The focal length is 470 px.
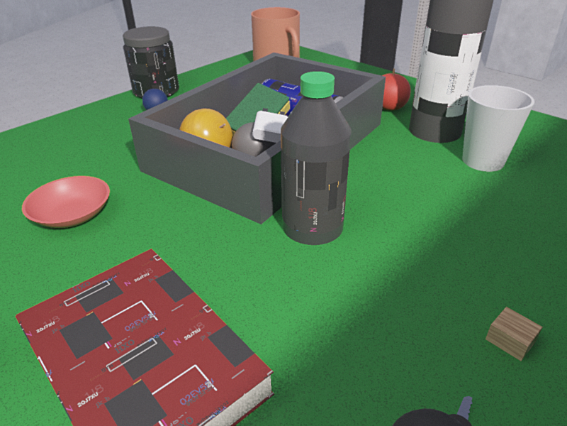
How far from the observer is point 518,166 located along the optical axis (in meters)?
0.61

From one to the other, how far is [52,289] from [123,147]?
278 mm

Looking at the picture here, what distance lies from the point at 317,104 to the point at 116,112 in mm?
463

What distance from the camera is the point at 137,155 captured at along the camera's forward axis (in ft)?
1.95

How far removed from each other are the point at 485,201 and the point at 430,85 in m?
0.18

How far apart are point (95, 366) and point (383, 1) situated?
166.3cm

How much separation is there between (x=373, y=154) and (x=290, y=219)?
215 mm

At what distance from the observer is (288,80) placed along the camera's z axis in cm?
75.6

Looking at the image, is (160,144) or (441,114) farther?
(441,114)

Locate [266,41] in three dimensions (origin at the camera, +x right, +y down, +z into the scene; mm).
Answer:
(-32, -317, 863)

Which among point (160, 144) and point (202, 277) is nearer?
point (202, 277)

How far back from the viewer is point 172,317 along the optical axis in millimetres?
376

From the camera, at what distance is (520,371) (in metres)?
0.36

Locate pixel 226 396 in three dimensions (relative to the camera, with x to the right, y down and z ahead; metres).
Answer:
(-0.039, 0.126, 0.319)

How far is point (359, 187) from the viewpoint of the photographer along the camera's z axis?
0.58 meters

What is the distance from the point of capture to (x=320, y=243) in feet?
1.60

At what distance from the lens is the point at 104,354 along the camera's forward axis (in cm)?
34.8

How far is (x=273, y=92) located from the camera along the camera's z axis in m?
0.67

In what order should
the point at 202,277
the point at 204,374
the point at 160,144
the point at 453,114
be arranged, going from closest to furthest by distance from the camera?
the point at 204,374 < the point at 202,277 < the point at 160,144 < the point at 453,114

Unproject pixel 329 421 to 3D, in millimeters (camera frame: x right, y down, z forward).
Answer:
(33, 149, 334)

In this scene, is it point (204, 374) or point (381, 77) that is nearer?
point (204, 374)

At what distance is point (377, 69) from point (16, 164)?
25.42 inches

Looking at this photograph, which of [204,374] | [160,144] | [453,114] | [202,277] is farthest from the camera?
[453,114]
